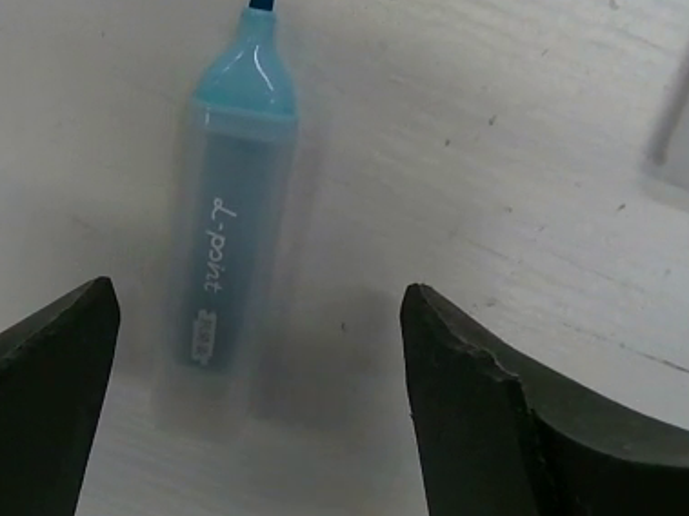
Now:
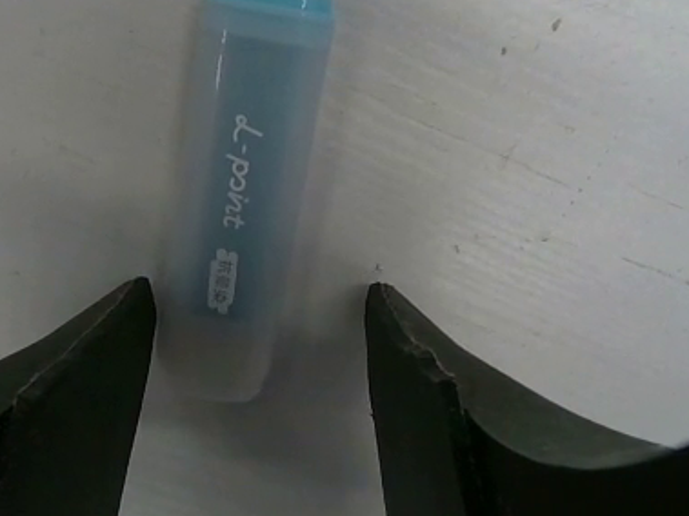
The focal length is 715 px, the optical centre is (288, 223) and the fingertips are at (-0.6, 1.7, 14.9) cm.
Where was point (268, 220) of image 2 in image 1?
[242, 286]
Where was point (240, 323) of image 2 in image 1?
[219, 373]
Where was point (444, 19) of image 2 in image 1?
[395, 115]
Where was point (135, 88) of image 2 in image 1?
[135, 171]
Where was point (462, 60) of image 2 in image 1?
[411, 150]
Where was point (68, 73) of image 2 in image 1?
[80, 158]
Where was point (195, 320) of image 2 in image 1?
[180, 368]
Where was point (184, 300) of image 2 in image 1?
[170, 351]
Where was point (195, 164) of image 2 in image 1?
[180, 237]
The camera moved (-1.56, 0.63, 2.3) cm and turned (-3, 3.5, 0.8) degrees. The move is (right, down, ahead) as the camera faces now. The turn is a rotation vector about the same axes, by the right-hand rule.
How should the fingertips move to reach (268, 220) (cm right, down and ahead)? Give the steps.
Match in image 1: (242, 286)
Lens distortion: small
Corrected for the turn = (242, 286) rotated by (3, -3.5, -0.8) degrees = (199, 250)
Shift in x = 199 - 268 = -69 px
Pixels from centre = 199 - 288 = -89 px
Depth = (focal length · move right - pixels from centre · move ahead) / shift = (715 · (-1.56) - (-89) · 2.3) / (-69) = (-1115.4 - (-204.7)) / (-69) = -910.7 / (-69) = 13.2 cm
Right of the camera = (x - centre x) · depth / focal length = (268 - 288) · 13.2 / 715 = -0.4 cm
Down from the camera = (y - centre y) · depth / focal length = (220 - 223) · 13.2 / 715 = -0.1 cm
Offset = (right, down, depth) - fingertips = (-0.4, -0.1, 13.2) - (-0.6, 1.7, 14.9) = (0.2, -1.8, -1.7) cm
Between the fingers? no
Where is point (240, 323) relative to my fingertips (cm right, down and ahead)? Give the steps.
Match in image 1: (219, 373)
Lens distortion: small
Corrected for the turn = (219, 373) rotated by (3, -3.5, -0.8) degrees = (177, 337)
Shift in x = 177 - 240 = -63 px
Pixels from centre = 177 - 288 = -111 px
Depth = (focal length · move right - pixels from centre · move ahead) / shift = (715 · (-1.56) - (-111) · 2.3) / (-63) = (-1115.4 - (-255.3)) / (-63) = -860.1 / (-63) = 13.7 cm
Right of the camera = (x - centre x) · depth / focal length = (240 - 288) · 13.7 / 715 = -0.9 cm
Down from the camera = (y - centre y) · depth / focal length = (323 - 223) · 13.7 / 715 = 1.9 cm
Offset = (right, down, depth) - fingertips = (-0.9, 1.9, 13.7) - (-0.6, 1.7, 14.9) = (-0.3, 0.2, -1.2) cm
Between the fingers? yes
